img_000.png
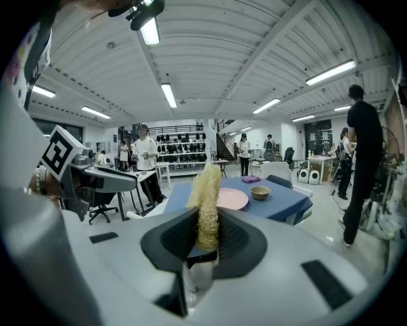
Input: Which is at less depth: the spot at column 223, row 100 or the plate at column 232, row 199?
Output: the plate at column 232, row 199
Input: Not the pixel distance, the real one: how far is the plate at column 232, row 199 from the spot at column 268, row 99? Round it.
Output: 363 centimeters
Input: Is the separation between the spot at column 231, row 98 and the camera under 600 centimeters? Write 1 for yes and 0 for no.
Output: 1
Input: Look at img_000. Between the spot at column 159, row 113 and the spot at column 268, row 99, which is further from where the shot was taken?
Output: the spot at column 159, row 113
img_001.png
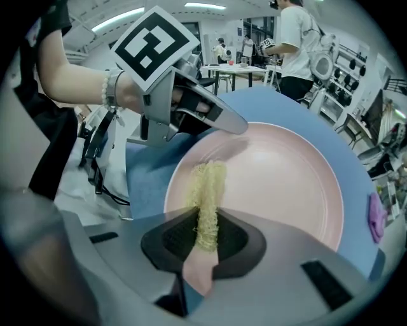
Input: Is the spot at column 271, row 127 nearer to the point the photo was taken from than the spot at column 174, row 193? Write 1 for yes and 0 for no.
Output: 0
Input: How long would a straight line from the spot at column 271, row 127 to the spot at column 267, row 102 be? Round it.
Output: 19 centimeters
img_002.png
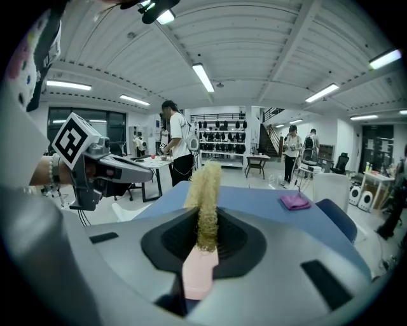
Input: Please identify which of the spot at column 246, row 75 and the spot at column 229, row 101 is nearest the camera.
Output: the spot at column 246, row 75
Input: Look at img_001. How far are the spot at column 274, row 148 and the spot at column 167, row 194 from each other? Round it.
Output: 19 centimeters
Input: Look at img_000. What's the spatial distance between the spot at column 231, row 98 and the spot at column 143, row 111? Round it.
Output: 330 centimeters
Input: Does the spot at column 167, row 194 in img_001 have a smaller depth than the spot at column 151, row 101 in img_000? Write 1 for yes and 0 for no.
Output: 1
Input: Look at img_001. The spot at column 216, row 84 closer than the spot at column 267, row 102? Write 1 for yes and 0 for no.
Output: 0
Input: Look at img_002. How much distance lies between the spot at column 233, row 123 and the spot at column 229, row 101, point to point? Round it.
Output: 99 centimeters
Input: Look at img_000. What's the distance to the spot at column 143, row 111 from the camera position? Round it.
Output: 313 centimeters
